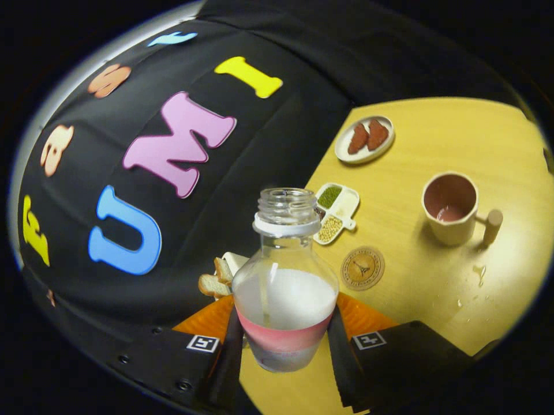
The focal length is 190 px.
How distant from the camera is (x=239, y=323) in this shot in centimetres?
9.6

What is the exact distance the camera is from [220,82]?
1.843ft

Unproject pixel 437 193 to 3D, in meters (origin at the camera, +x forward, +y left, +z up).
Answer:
(0.195, -0.225, 0.026)

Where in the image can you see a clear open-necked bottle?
[284, 282]

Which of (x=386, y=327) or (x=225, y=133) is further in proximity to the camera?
(x=225, y=133)

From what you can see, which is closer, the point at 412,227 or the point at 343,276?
the point at 412,227

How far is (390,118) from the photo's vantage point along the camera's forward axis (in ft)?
1.551

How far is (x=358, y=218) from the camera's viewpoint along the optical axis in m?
0.389

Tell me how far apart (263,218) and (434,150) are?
0.447 meters

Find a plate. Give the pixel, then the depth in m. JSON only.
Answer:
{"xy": [364, 139], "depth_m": 0.490}

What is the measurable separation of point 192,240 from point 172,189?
0.660 feet

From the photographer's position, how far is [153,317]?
1.675ft

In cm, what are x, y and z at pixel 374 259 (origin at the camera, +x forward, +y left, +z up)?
(29.5, -17.5, -10.5)

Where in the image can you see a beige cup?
(450, 207)

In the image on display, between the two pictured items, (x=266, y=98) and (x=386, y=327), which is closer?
(x=386, y=327)

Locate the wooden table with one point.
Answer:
(449,288)

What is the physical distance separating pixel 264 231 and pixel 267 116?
696 millimetres

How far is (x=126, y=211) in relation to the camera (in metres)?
0.488

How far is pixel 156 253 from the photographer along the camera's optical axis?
1.752ft

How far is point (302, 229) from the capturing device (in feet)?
0.289

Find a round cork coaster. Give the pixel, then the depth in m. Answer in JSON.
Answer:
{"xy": [362, 268], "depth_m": 0.302}

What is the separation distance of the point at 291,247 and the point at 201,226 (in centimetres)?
56.5
